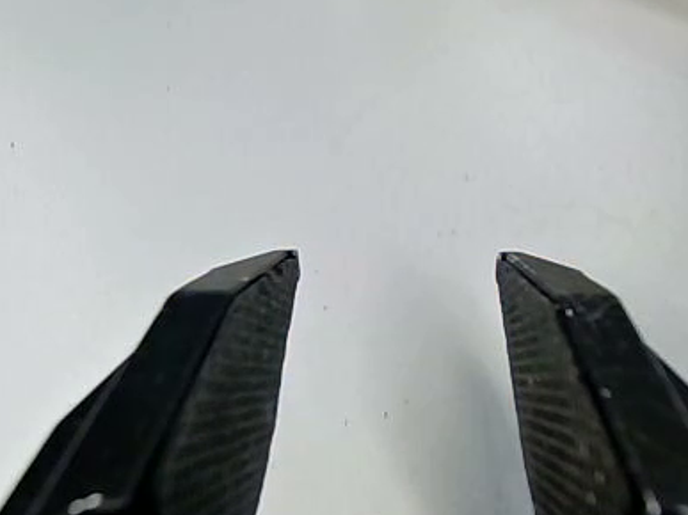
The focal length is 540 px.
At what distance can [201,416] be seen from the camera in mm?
64

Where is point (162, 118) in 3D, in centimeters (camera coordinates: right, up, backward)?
(-5.6, 4.4, -17.7)

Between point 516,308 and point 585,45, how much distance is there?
0.352 feet

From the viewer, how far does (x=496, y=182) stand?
0.14m

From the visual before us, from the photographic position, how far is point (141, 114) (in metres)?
0.18

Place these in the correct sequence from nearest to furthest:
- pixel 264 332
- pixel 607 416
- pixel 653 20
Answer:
pixel 607 416
pixel 264 332
pixel 653 20

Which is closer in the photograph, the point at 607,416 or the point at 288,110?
the point at 607,416

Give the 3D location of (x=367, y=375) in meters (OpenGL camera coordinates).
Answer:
(0.005, -0.027, -0.122)

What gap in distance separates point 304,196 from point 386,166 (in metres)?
0.02

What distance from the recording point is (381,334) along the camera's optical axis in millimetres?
126

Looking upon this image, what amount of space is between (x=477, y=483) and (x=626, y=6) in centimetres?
14.2

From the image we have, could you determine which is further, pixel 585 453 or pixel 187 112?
pixel 187 112

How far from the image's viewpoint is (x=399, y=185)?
14.6 cm

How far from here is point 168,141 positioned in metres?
0.17

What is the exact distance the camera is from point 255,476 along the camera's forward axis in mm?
81

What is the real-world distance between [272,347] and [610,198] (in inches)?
3.66

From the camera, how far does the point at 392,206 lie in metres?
0.14

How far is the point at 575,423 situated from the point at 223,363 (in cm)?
4.3

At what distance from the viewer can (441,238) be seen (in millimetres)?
135

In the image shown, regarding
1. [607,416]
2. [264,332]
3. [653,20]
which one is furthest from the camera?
[653,20]

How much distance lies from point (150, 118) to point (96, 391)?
0.432 feet

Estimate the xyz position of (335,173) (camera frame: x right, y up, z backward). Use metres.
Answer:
(-0.002, 0.024, -0.152)

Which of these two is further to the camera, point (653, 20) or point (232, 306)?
point (653, 20)
